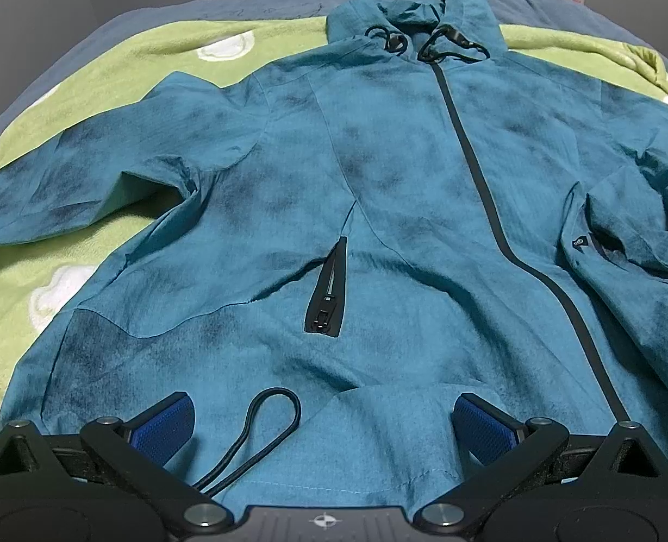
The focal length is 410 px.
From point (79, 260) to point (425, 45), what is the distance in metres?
0.633

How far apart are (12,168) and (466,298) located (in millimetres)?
678

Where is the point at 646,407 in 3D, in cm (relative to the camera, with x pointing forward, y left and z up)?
(20.5, -21.2, -8.5)

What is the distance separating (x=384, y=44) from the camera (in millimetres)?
633

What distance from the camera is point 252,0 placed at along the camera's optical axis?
93.4 centimetres

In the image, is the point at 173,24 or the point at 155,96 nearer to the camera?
the point at 155,96

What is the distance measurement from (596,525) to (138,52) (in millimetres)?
901

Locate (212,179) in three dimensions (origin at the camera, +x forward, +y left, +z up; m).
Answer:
(0.415, 0.127, 0.099)

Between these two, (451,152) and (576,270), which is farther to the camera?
(451,152)

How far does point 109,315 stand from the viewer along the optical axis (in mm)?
227

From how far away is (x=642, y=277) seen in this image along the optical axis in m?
0.268

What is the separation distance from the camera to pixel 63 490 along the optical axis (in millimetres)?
56

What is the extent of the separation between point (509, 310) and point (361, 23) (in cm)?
63.8

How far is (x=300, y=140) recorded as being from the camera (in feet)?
1.535

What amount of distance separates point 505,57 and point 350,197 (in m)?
0.471

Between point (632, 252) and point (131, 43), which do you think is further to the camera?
point (131, 43)

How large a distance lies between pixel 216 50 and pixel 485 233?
633 mm

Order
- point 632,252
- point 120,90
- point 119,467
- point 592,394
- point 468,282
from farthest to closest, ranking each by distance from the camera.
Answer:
1. point 120,90
2. point 632,252
3. point 468,282
4. point 592,394
5. point 119,467

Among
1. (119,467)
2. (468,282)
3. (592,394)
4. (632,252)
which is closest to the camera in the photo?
(119,467)

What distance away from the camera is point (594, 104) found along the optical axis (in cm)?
52.3

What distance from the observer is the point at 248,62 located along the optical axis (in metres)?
0.667

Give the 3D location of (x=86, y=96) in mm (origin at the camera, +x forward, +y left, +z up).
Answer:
(608, 447, 334)

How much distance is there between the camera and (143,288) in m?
0.272
